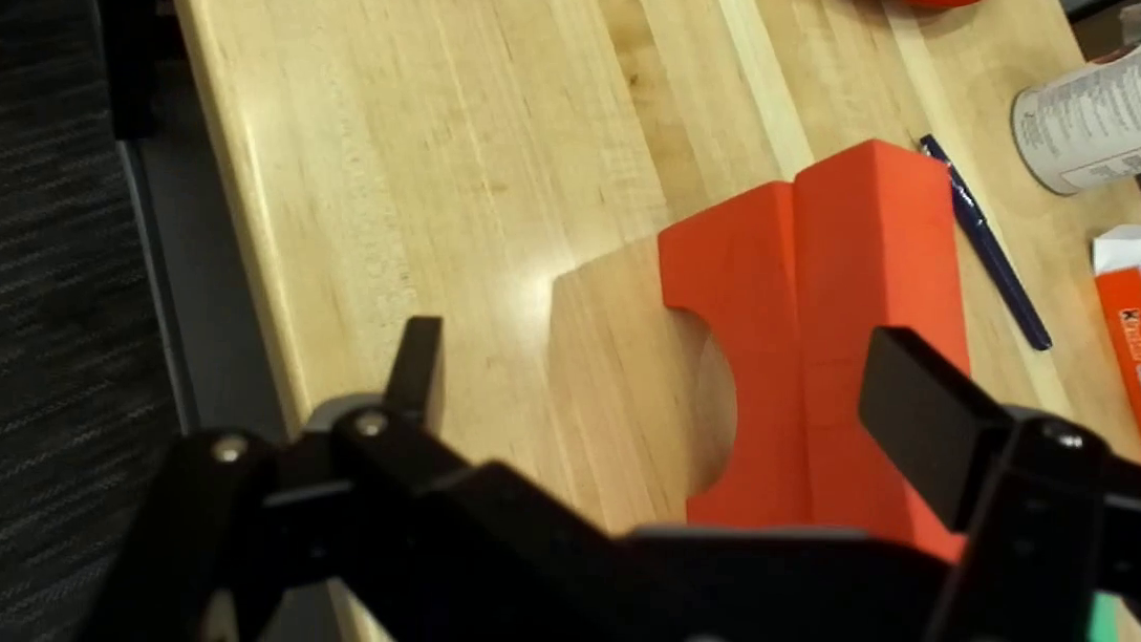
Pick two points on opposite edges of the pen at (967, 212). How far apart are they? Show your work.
Physical size ~ 14.0 cm
Edges: (924, 135), (1045, 350)
Size in pixels = sqrt((1045 - 924)**2 + (350 - 135)**2) = 247 px
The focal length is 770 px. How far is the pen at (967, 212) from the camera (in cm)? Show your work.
Depth = focal length * physical size / size in pixels = 770 * 14.0 / 247 = 43.6 cm
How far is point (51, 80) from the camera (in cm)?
125.2
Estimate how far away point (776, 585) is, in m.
0.09
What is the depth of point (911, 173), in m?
0.26
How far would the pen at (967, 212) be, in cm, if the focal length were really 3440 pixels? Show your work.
Depth = focal length * physical size / size in pixels = 3440 * 14.0 / 247 = 195.0 cm
